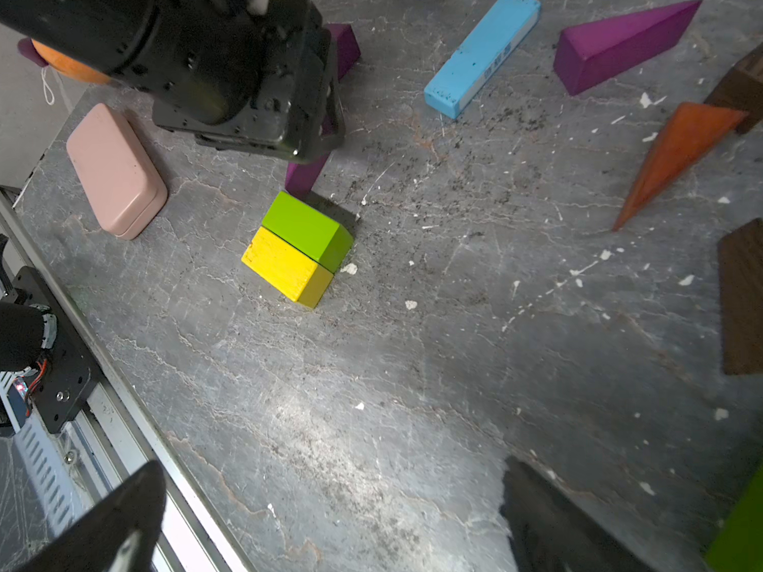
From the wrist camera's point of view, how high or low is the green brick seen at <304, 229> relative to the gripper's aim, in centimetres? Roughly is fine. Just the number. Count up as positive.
1

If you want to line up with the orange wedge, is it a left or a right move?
right

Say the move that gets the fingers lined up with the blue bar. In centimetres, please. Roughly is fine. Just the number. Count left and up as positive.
[-10, 11]

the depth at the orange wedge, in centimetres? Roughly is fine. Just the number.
17

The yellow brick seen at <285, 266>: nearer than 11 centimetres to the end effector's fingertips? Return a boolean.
false

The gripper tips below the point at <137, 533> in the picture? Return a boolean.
false

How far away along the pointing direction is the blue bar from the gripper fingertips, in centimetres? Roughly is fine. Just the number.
22

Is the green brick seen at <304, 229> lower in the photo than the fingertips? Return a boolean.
false

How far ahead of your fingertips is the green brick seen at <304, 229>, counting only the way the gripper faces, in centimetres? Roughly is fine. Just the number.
17

